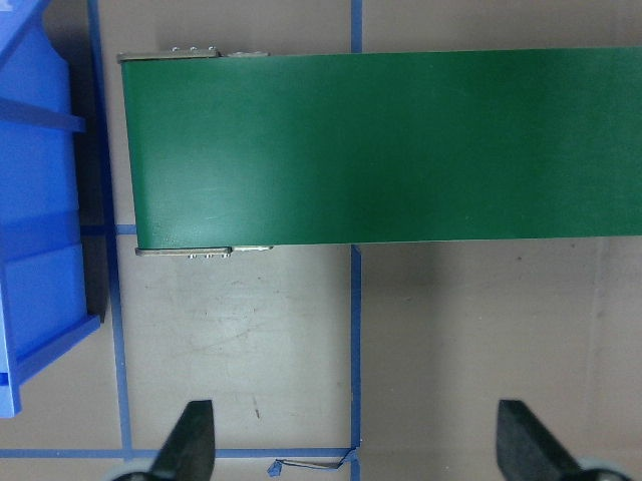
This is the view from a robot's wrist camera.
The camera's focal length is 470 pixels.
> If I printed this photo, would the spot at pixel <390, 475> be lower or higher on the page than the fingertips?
Lower
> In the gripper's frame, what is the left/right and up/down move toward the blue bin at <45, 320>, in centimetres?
Left by 24.7 centimeters and down by 3.4 centimeters
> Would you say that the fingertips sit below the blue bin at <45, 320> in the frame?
Yes
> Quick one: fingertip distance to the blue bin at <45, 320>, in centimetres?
Roughly 33.6 centimeters
